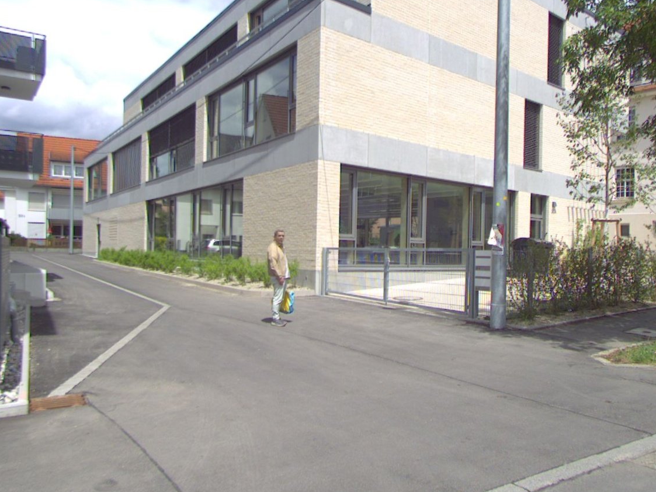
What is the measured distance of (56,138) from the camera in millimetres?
58557

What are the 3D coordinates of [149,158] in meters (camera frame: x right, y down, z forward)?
(-9.44, -4.49, 30.61)

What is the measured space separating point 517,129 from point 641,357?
16007mm

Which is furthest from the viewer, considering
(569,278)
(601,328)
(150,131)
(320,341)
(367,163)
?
(150,131)

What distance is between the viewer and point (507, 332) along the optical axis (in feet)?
31.3

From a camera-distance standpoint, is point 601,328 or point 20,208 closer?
point 601,328

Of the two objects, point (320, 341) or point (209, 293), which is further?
point (209, 293)

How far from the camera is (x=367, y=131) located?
17.1 m

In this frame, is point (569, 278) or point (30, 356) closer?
point (30, 356)

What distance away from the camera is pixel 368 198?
27036 mm

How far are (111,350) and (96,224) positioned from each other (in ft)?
120

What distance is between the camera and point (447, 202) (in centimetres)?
2526

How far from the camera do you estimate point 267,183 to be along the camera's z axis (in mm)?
18497

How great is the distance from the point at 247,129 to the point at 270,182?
3286 millimetres

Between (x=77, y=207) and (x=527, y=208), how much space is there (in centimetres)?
4672

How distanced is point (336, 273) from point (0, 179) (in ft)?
35.6

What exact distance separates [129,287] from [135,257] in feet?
30.4

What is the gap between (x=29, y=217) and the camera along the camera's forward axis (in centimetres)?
5395

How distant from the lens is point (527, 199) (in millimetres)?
22786

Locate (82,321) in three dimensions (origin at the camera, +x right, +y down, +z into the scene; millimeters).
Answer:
(-4413, 1295, 10305)

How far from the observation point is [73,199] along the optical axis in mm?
56258

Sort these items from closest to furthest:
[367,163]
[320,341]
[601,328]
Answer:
[320,341] < [601,328] < [367,163]

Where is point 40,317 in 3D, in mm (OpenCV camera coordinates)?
(-5286, 1266, 10551)
